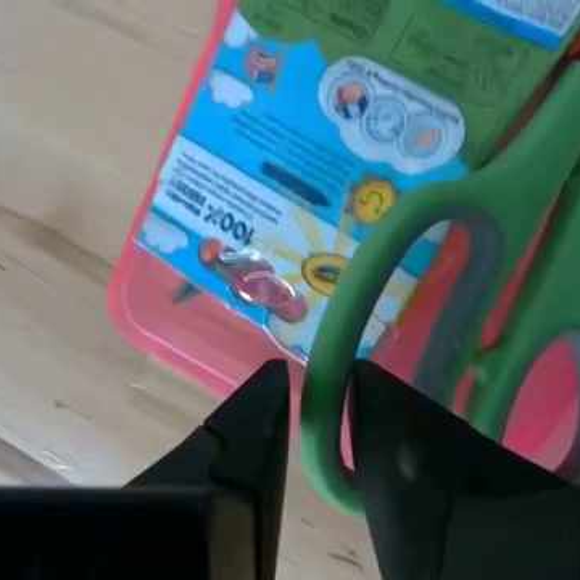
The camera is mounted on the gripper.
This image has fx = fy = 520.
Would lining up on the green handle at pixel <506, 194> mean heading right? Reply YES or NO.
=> YES
